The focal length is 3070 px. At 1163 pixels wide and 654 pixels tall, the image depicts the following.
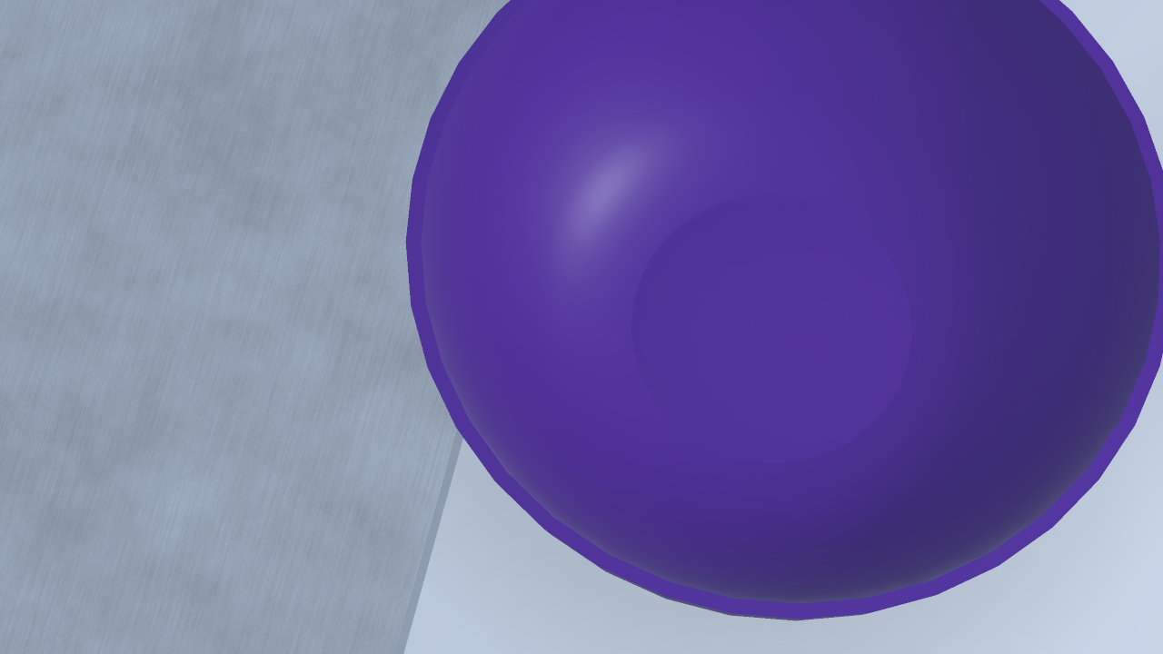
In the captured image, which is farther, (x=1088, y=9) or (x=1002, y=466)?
(x=1088, y=9)

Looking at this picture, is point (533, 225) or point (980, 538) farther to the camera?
point (533, 225)

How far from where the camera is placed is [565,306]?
25.89 inches

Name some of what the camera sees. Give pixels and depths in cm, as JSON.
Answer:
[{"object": "bowl", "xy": [790, 285], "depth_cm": 66.5}]

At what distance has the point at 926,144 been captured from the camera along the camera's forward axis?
66.4 centimetres

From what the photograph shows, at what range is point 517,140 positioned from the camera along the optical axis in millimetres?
645

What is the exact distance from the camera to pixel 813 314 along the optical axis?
0.663 metres

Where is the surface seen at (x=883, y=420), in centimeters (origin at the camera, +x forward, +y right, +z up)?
(65.6, 6.5, -2.0)

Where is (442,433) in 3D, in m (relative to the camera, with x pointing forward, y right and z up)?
(1.577, -0.071, -0.055)

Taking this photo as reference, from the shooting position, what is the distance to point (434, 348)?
60.0 centimetres

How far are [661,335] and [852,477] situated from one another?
51 mm

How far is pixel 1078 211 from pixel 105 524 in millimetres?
993

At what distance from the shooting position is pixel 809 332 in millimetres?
662

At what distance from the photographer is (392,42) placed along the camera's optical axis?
5.385 feet

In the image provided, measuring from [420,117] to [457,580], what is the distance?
0.995 m

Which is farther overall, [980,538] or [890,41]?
[890,41]

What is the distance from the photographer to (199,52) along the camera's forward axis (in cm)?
163.9

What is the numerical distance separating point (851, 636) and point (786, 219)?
0.303ft
